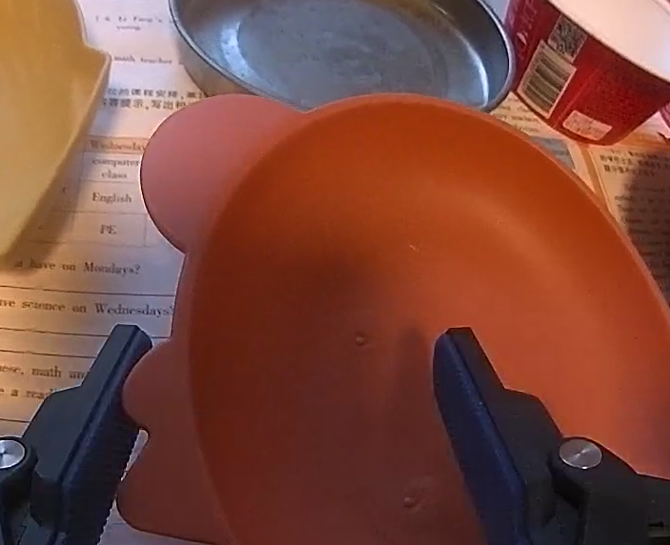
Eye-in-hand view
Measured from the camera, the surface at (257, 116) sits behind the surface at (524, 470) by 5 centimeters.
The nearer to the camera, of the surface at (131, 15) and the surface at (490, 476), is the surface at (490, 476).
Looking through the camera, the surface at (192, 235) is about 12 centimeters away.
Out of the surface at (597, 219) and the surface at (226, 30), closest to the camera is the surface at (597, 219).
